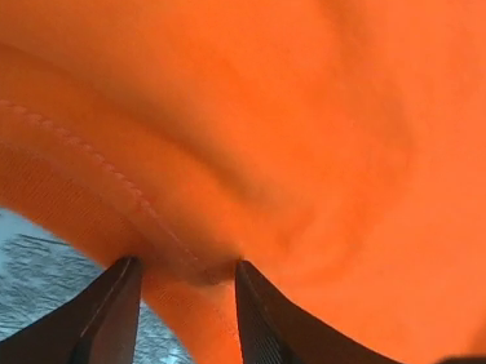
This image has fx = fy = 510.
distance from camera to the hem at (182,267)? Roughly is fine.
15 centimeters
